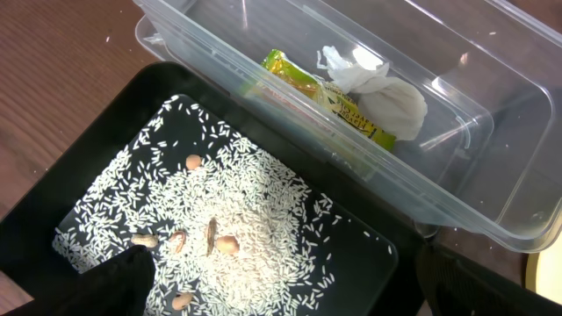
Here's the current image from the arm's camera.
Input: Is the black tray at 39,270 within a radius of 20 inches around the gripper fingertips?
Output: Yes
